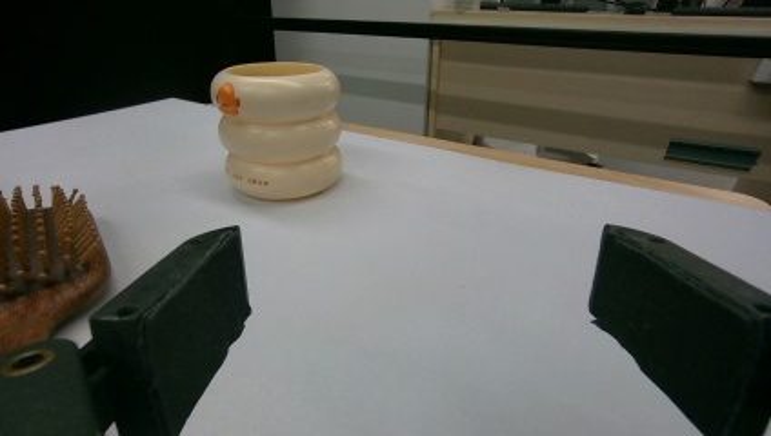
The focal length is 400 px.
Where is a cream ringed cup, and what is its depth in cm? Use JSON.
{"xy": [277, 128], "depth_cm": 30.1}
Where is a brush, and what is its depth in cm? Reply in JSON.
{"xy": [44, 264], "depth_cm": 21.0}
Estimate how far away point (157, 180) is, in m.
0.365
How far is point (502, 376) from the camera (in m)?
0.178
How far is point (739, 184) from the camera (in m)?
1.160
